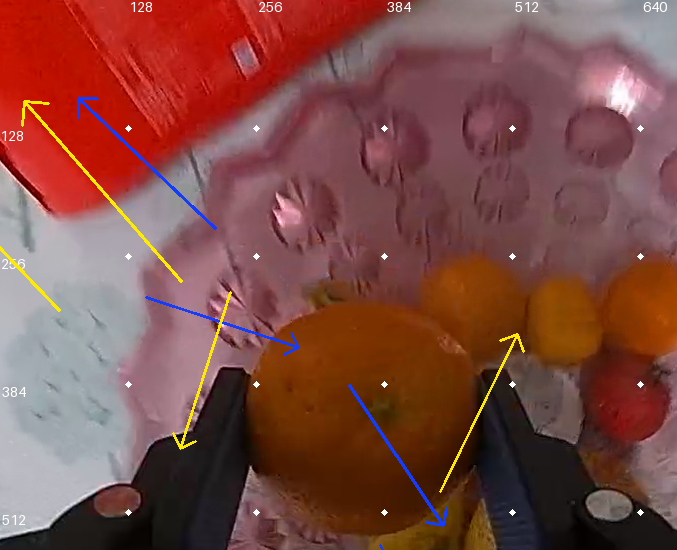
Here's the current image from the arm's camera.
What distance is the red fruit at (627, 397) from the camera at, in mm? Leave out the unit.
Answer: 205
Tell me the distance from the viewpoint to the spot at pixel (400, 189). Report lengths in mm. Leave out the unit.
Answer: 245
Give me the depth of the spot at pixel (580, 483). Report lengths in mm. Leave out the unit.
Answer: 82
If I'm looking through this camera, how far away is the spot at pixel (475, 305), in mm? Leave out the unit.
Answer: 219
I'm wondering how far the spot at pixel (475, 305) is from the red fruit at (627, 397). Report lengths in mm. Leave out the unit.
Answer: 67
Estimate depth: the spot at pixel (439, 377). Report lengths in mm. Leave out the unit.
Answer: 103
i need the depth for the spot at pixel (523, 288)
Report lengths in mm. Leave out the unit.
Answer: 251
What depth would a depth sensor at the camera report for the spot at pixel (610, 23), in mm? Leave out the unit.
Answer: 298
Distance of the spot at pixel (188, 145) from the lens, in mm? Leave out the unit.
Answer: 302
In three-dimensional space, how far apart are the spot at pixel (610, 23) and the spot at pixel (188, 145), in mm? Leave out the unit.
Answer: 237
